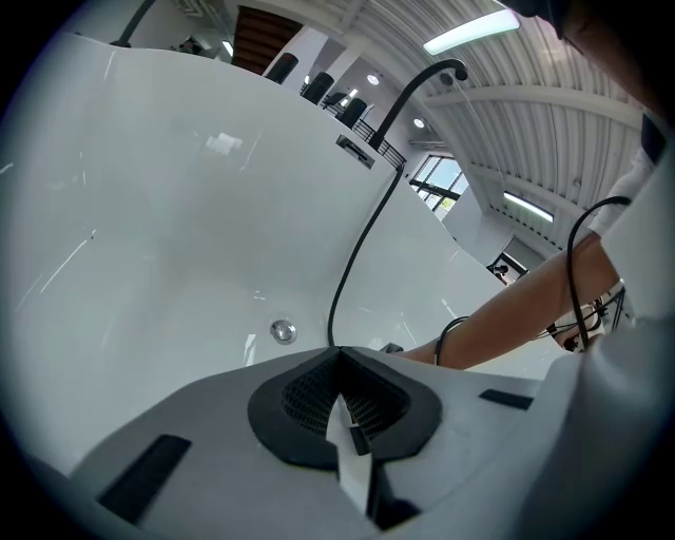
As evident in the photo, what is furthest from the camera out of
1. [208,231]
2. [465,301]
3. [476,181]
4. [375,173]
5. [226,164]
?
[476,181]

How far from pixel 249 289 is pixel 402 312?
2.195 ft

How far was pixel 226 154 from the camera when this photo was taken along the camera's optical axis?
25.0 cm

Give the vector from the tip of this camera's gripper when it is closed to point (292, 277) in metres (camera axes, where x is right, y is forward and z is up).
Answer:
(-0.140, 0.348, 0.027)

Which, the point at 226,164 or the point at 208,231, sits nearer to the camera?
the point at 226,164

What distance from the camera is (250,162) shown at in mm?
279

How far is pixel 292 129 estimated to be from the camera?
0.875ft

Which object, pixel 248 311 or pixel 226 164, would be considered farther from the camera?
pixel 248 311

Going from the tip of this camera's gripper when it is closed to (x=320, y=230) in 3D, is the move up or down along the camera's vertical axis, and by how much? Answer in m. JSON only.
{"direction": "up", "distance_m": 0.156}

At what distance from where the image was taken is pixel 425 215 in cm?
51.4

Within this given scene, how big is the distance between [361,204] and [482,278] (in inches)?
27.72

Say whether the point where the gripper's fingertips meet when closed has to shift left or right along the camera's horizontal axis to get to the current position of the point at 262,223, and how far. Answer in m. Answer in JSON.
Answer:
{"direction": "left", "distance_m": 0.189}

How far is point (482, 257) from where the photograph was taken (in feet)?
12.271

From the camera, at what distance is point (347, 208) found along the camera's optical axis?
1.338ft

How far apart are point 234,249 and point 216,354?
0.918 ft

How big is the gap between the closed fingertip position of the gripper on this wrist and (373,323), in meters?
0.592

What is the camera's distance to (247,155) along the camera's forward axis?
268 millimetres

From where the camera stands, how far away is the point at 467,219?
432.7cm

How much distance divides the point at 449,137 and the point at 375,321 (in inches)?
159.48

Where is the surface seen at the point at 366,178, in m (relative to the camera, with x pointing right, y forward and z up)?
(0.074, 0.379, 0.233)

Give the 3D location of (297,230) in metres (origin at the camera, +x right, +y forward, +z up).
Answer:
(-0.101, 0.396, 0.098)

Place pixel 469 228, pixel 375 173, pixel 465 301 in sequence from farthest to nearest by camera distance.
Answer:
1. pixel 469 228
2. pixel 465 301
3. pixel 375 173

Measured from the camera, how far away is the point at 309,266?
0.460m

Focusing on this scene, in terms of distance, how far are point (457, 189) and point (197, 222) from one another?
299.48 inches

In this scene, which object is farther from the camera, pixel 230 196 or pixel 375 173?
pixel 375 173

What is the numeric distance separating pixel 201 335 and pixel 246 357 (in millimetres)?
130

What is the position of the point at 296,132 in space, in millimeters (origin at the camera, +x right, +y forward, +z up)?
(-86, 273, 290)
